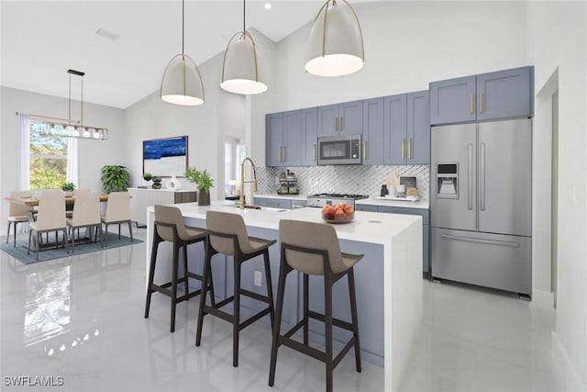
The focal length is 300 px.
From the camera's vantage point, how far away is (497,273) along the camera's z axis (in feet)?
10.5

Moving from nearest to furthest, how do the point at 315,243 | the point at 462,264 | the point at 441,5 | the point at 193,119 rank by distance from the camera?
the point at 315,243, the point at 462,264, the point at 441,5, the point at 193,119

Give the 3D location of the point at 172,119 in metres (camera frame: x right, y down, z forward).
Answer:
(-2.77, -1.75, 7.00)

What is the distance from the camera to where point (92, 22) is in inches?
178

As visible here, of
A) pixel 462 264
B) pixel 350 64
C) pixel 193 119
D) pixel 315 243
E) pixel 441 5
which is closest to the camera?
pixel 315 243

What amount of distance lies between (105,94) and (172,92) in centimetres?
571

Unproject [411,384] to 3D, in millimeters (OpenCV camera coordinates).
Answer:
(702, 1120, 1815)

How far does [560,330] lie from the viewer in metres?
2.09

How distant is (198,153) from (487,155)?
5.26 m

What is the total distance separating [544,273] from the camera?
2.95 meters

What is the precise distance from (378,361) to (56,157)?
318 inches

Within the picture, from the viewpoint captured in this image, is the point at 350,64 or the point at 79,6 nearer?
the point at 350,64

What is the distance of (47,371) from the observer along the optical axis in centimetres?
194

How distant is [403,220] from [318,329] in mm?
1016

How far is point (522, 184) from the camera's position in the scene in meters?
3.07

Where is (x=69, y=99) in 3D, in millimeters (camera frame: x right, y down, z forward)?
(-5185, -2227, 7047)

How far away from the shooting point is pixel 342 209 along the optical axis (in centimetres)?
210

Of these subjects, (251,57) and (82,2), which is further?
(82,2)

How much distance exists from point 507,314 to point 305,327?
6.53 feet

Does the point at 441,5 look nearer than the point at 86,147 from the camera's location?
Yes

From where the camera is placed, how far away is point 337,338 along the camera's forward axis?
2.18 m

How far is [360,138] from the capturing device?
4449mm

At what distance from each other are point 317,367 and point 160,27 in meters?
5.30
